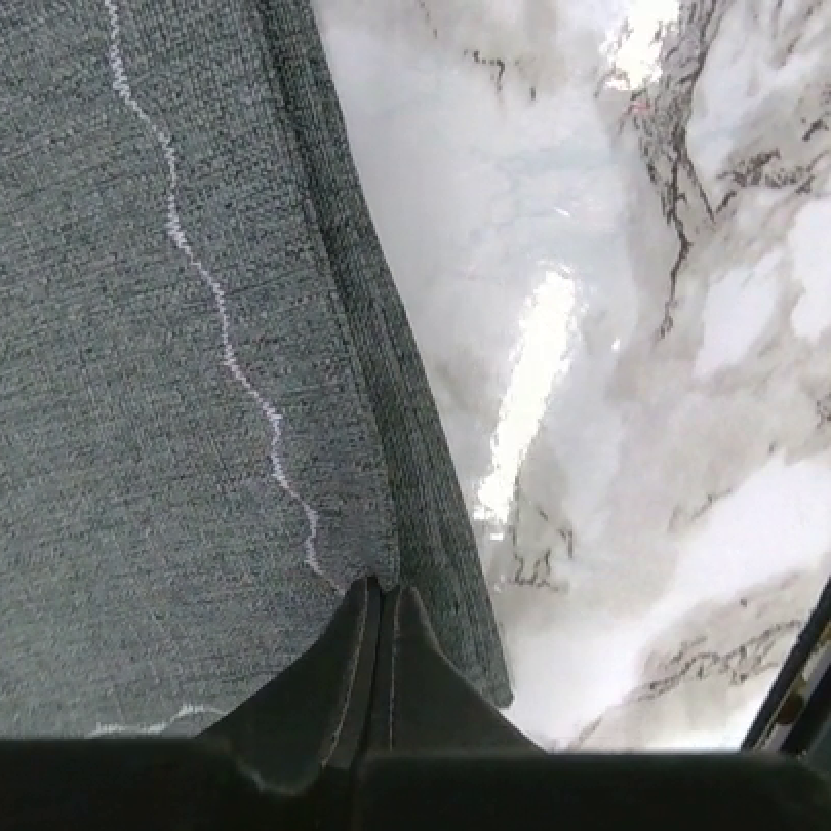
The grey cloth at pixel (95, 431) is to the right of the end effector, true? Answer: no
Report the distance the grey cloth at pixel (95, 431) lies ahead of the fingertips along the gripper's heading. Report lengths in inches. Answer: About 1.2 in.
